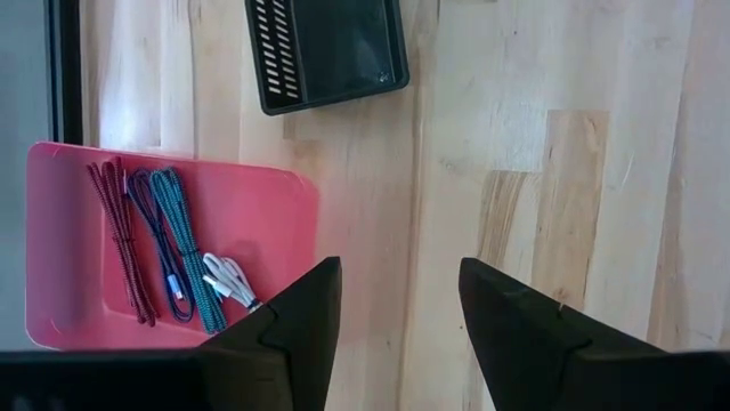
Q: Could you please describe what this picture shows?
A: A black two-fingered gripper is above a wooden surface, with a pink tray holding bundled cords on the left and an empty-looking black slotted bin at the top.
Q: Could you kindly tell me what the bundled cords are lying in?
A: The pink tray
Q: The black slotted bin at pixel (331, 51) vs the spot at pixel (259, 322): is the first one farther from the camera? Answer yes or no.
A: yes
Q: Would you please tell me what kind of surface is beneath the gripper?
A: A light wooden surface
